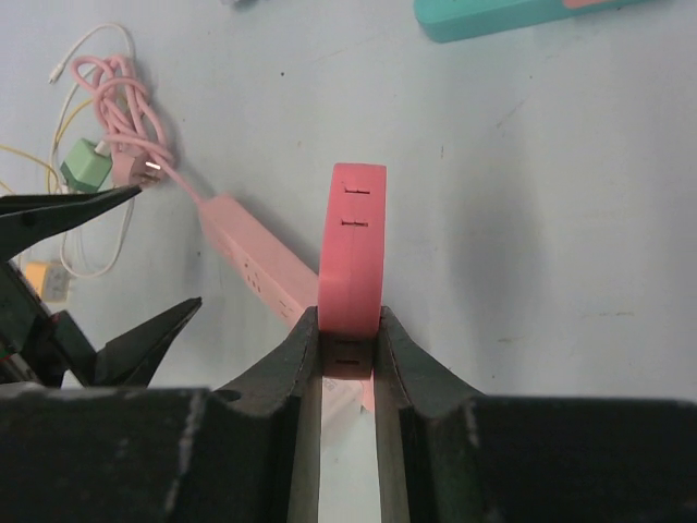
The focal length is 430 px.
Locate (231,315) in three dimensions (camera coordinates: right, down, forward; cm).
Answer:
(-10.2, 4.2, 35.5)

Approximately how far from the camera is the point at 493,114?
10.61 inches

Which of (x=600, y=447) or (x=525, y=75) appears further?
(x=525, y=75)

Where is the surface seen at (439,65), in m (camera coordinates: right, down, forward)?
(0.059, -0.136, 0.291)

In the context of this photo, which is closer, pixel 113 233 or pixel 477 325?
pixel 477 325

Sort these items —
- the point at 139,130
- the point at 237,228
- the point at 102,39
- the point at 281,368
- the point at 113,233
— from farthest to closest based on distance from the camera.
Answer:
the point at 102,39 > the point at 113,233 > the point at 139,130 > the point at 237,228 > the point at 281,368

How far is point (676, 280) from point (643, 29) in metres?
0.140

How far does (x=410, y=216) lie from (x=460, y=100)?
0.272ft

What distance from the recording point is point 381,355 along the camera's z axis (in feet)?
0.350

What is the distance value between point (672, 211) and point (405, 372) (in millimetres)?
211

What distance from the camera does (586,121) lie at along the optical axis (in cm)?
24.4

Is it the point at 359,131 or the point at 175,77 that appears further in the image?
the point at 175,77

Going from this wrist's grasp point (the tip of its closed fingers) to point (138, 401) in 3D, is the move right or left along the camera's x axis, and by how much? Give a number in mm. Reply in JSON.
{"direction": "left", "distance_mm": 16}

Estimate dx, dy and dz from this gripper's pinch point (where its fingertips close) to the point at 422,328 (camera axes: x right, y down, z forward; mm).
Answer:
(46, 25, 128)

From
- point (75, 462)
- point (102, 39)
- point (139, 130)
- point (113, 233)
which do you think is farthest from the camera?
point (102, 39)

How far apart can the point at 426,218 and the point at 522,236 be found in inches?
2.43

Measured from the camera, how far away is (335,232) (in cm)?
11.5

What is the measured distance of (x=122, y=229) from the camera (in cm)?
43.4

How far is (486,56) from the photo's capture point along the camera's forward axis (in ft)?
0.906

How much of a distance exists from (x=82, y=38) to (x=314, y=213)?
0.431 meters

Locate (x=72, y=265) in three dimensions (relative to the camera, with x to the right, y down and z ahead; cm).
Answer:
(-31.6, 0.1, 47.4)

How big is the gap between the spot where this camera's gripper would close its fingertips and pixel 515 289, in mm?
142

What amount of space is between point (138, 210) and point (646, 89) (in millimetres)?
428

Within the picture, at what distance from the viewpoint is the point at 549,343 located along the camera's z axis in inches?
9.49

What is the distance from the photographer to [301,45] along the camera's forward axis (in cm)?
35.2

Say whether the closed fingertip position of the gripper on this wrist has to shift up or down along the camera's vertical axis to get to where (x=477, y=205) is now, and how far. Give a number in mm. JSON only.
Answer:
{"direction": "up", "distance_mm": 54}

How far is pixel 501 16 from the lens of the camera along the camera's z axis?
0.257m
